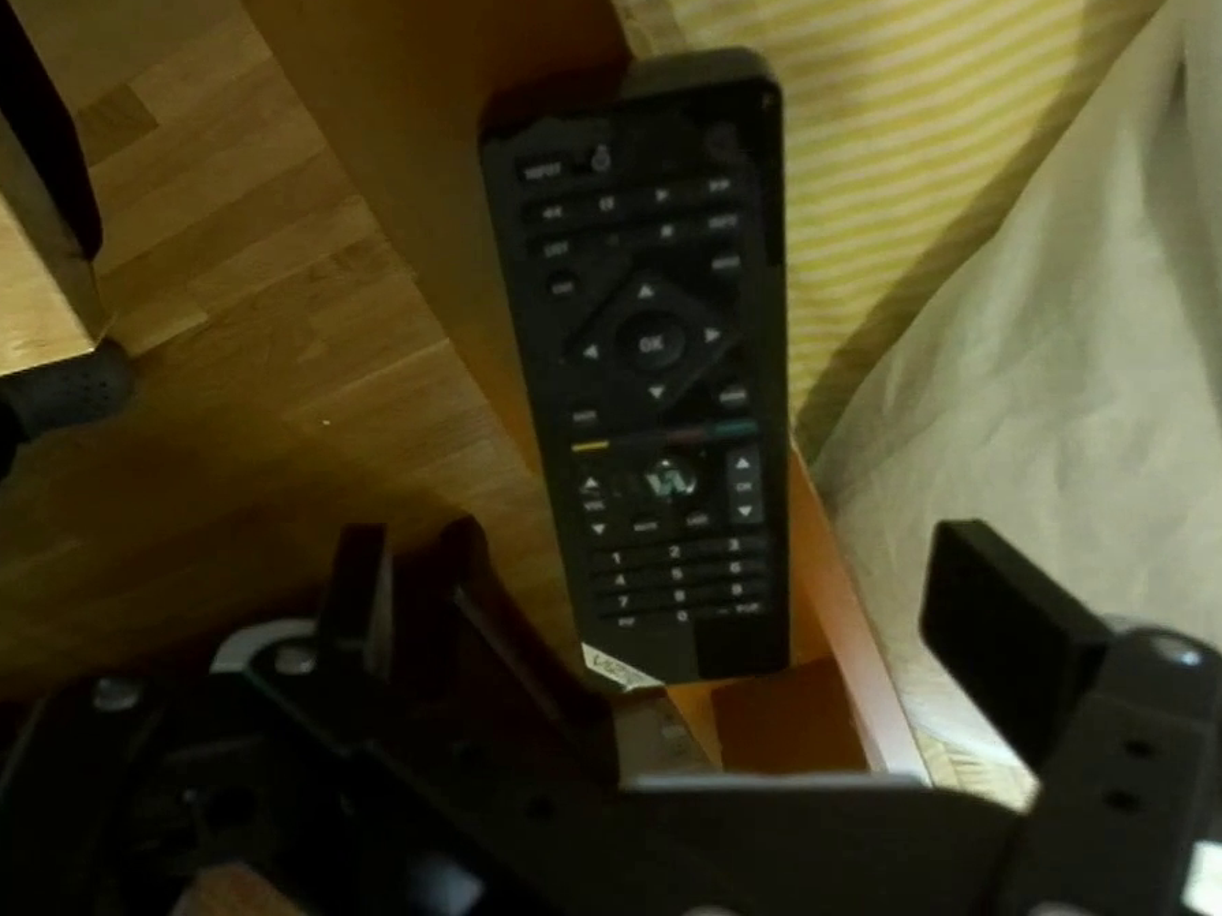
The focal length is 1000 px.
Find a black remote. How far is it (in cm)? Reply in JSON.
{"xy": [631, 156], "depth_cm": 18.2}
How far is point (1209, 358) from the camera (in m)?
0.251
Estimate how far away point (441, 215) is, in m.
0.223
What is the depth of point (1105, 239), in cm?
27.1
